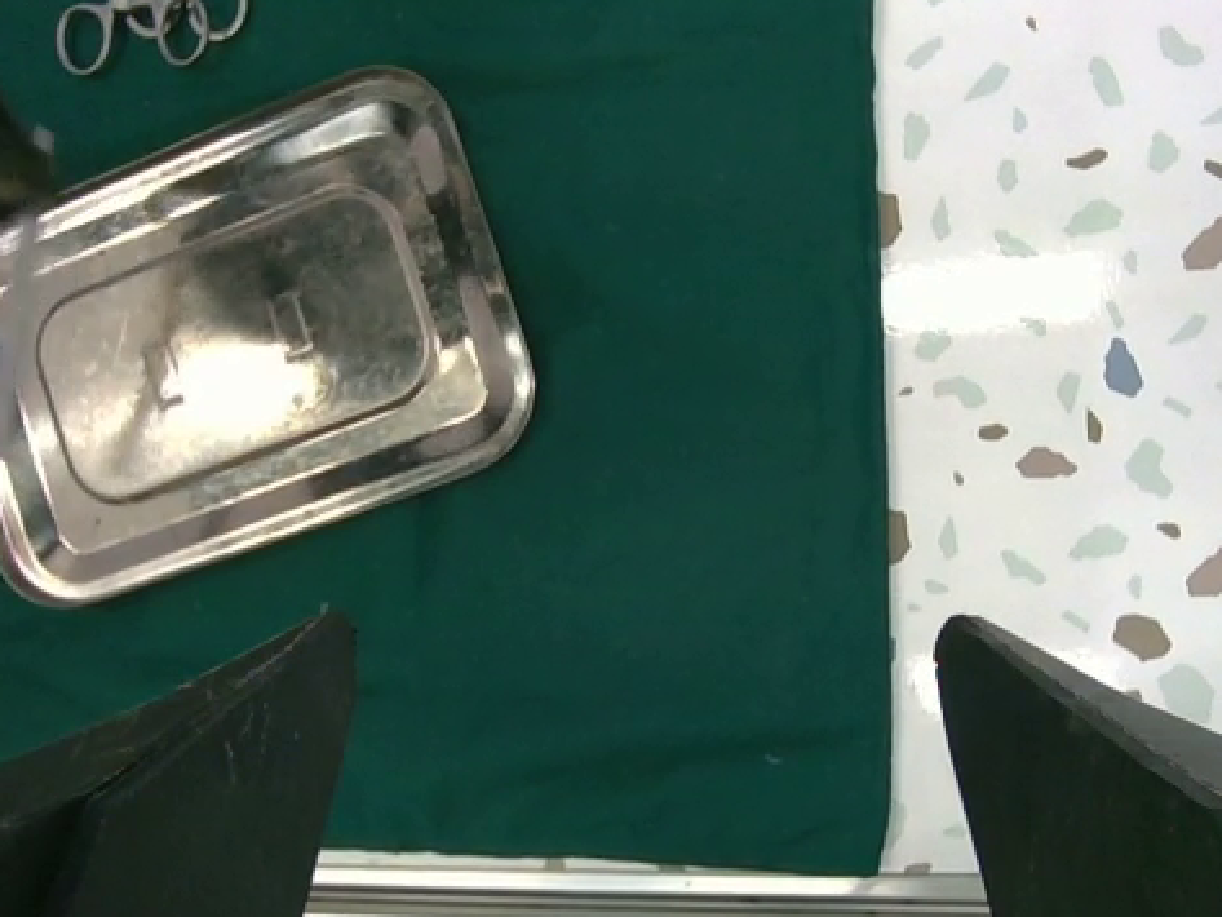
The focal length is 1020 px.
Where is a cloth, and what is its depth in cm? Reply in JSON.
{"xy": [623, 647], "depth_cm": 39.9}
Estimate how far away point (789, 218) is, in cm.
38.3
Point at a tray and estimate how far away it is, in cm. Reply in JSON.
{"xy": [257, 337], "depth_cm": 41.4}
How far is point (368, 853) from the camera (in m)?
0.421
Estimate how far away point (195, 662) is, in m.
0.424
